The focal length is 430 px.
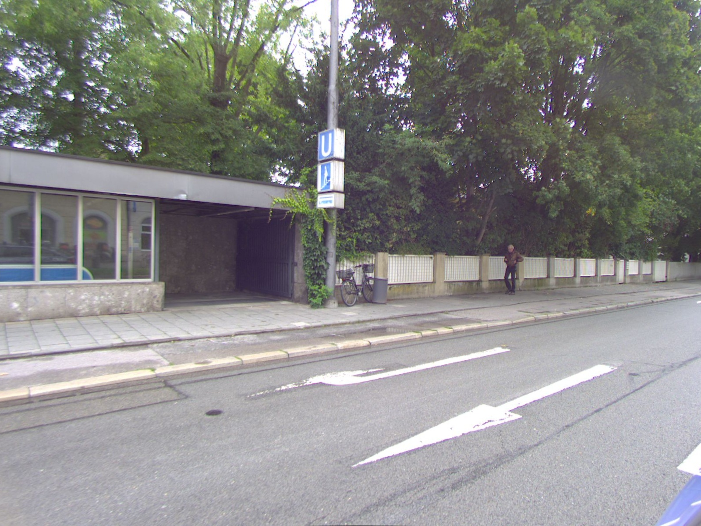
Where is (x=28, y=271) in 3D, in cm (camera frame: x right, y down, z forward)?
(-622, 17, 855)

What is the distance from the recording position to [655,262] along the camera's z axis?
29969mm

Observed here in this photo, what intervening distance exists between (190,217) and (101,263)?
285 centimetres

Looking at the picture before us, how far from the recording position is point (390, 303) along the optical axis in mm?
12683

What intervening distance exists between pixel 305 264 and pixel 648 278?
27.4 meters

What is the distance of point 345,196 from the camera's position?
1220 centimetres

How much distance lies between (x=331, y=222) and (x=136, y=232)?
6015 mm

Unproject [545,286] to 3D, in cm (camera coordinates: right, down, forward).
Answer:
(899, 106, 1986)

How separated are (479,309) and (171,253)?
9.49 metres

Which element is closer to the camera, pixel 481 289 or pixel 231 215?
pixel 231 215

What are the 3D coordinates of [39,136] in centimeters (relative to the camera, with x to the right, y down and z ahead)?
(-936, -365, 1328)

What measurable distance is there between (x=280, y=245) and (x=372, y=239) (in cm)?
271

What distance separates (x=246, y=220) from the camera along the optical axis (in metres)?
14.0

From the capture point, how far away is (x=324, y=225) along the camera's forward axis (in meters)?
12.0

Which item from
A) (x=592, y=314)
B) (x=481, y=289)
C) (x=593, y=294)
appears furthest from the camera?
(x=593, y=294)

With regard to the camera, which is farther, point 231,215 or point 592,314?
point 231,215

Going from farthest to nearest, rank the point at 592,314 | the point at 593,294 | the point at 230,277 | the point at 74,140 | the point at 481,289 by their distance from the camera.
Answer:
the point at 593,294 → the point at 481,289 → the point at 230,277 → the point at 592,314 → the point at 74,140

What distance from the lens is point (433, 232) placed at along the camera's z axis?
14809mm

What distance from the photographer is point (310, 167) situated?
11842 mm

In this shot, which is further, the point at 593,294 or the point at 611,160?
the point at 593,294

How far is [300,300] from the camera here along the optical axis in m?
11.8

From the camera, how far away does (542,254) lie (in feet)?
66.0

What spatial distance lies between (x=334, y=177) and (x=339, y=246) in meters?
2.26
